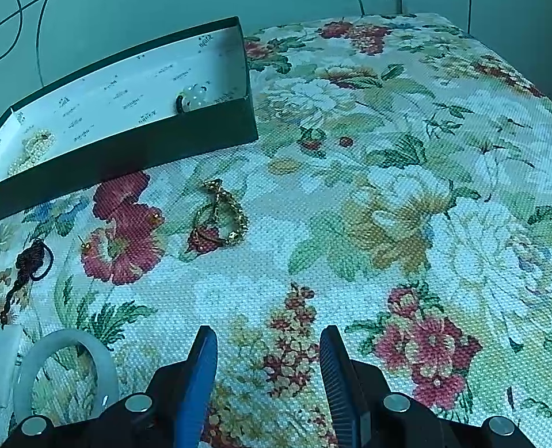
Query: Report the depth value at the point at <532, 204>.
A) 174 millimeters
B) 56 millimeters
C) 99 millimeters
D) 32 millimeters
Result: A
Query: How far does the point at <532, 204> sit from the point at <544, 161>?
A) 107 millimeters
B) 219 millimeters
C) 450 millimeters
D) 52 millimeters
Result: D
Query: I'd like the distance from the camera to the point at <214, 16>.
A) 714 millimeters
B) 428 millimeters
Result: B
